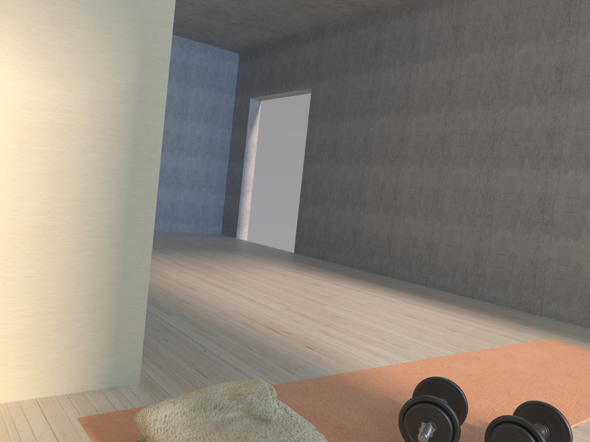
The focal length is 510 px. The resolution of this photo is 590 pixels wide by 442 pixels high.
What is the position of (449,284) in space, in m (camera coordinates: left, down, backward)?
(-1.38, 0.56, -4.55)

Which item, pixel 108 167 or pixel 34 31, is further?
pixel 108 167

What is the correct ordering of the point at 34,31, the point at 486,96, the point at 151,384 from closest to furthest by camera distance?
the point at 34,31, the point at 151,384, the point at 486,96

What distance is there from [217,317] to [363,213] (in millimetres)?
2961

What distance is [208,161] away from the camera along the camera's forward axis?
7.65 meters

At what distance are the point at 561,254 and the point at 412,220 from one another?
4.70ft

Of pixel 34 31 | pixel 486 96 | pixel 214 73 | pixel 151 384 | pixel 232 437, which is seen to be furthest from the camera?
pixel 214 73

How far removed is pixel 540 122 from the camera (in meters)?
3.98

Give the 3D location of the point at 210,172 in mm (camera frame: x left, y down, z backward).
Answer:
(1270, -724, -7686)

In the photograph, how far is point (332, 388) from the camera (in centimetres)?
194

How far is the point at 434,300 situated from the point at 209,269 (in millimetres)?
1894

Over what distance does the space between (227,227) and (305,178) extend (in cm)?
196

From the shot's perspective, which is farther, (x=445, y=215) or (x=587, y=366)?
(x=445, y=215)

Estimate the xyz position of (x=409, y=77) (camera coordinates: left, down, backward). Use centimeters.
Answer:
(-114, -142, -505)

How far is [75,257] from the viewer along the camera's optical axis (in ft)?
5.29

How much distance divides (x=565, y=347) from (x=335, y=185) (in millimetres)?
3293

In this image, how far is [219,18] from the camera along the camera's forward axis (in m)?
6.22

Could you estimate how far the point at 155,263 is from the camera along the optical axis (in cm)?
444

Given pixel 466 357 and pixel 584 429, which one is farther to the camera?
pixel 466 357

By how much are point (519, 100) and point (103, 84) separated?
11.6 ft

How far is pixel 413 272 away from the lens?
4.88m

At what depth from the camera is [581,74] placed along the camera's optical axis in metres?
3.75

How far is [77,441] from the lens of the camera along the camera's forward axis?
4.46 ft
